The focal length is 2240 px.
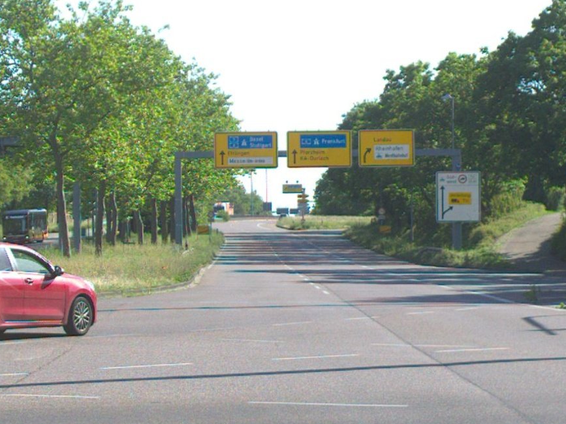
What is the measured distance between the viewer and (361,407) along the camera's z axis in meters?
19.9

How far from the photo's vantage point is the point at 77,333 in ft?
109

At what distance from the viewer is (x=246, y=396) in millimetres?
21029

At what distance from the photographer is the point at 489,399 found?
20682 mm

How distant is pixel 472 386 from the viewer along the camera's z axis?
22.5 m

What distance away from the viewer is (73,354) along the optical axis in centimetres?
2816

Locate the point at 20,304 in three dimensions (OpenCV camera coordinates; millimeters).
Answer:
(-3762, 1319, 31978)

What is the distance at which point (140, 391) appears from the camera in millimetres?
21350

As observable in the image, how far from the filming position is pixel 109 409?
1945 cm

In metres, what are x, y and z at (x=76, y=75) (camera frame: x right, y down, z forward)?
(-7.40, -4.83, 79.92)

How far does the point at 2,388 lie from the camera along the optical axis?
22051 millimetres
